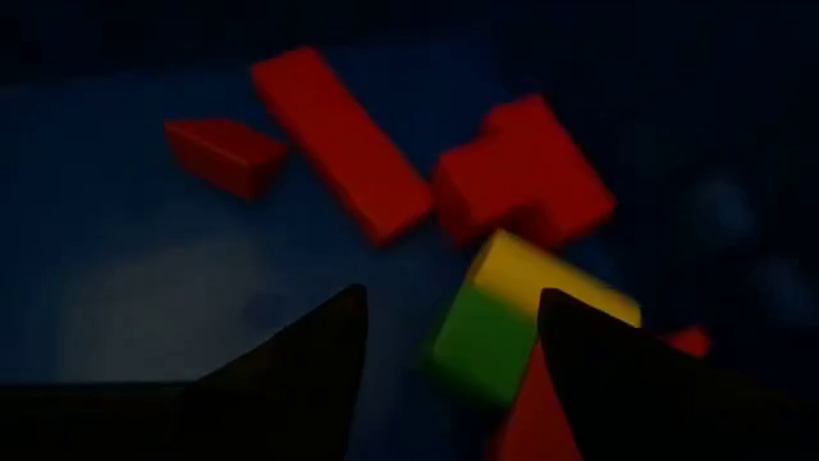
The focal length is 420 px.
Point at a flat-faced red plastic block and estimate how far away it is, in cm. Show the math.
Pixel: (379, 187)
Edges: (312, 162), (369, 117)
Apparent span = sqrt((369 - 312)^2 + (162 - 117)^2) = 73 px
Actual span ≈ 3.0 cm
Distance from the camera = focal length * actual span / apparent span = 420 * 3.0 / 73 = 17.3 cm
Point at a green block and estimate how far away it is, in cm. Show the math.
Pixel: (488, 334)
Edges: (464, 389), (507, 304)
Apparent span = sqrt((507 - 464)^2 + (389 - 304)^2) = 95 px
Actual span ≈ 2.9 cm
Distance from the camera = focal length * actual span / apparent span = 420 * 2.9 / 95 = 12.8 cm
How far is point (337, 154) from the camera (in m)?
0.160
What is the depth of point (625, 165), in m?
0.164
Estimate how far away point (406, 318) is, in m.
0.157
